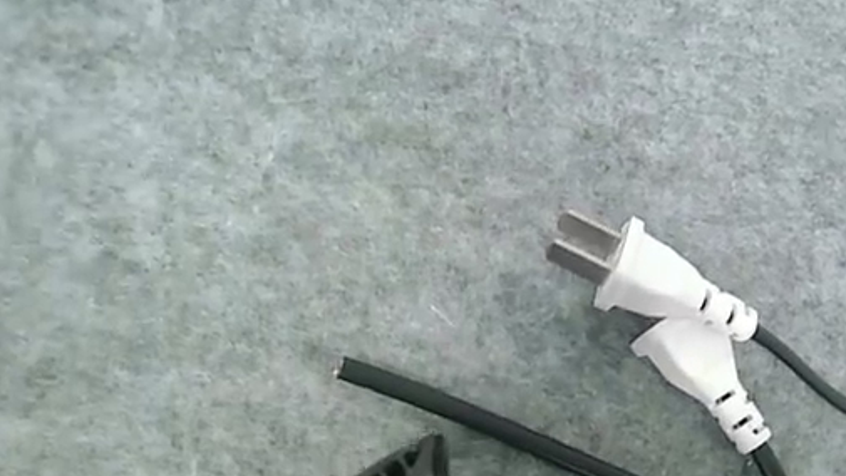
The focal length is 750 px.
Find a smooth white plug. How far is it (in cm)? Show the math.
Location: (691, 352)
Endpoints: (660, 324), (765, 423)
Span in pixels = √((765 - 660)² + (423 - 324)²) = 144 px
Physical span ≈ 3.4 cm
Distance from the camera = focal length · physical span / span in pixels = 750 · 3.4 / 144 = 17.7 cm
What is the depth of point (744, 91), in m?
0.221
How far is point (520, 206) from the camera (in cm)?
18.9
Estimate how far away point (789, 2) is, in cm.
23.9
